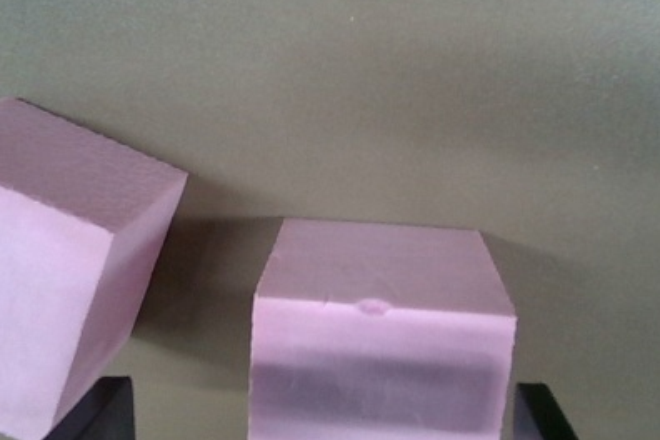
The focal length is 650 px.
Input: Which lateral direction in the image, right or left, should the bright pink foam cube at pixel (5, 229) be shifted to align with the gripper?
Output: right
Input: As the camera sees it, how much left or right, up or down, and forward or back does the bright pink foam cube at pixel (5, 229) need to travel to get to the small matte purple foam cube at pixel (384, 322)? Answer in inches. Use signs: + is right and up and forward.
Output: +3.4, -0.9, +0.2
